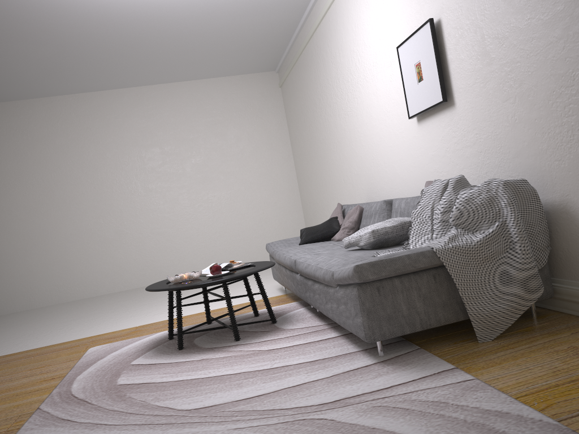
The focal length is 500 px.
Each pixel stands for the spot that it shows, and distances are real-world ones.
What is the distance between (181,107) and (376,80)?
4604 millimetres

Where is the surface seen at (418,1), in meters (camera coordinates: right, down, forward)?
(0.79, -1.57, 3.64)

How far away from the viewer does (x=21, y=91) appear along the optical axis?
7335mm

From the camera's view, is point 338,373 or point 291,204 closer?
point 338,373

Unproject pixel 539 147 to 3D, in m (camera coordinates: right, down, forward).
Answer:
(1.23, -0.37, 2.68)

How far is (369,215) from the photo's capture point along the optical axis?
4.35 metres

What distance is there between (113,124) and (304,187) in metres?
3.24

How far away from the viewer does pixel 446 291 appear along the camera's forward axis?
8.22ft

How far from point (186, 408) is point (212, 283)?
1.19 m

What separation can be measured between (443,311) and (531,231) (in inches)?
24.9

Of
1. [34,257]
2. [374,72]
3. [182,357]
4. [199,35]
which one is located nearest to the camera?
[182,357]

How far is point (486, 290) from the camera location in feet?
8.11

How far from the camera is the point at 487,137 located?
3114 mm

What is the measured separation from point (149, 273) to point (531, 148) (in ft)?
22.1

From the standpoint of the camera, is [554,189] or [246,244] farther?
[246,244]

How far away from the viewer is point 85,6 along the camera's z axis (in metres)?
5.09

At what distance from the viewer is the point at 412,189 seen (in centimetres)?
429

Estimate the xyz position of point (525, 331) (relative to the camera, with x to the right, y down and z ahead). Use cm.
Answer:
(108, 57, 250)

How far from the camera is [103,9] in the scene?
5.23 metres

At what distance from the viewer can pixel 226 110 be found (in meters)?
8.45

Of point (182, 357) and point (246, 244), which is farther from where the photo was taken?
point (246, 244)

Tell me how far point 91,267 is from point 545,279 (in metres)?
7.10

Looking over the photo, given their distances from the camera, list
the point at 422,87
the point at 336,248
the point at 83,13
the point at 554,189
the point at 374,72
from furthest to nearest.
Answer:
the point at 83,13
the point at 374,72
the point at 336,248
the point at 422,87
the point at 554,189
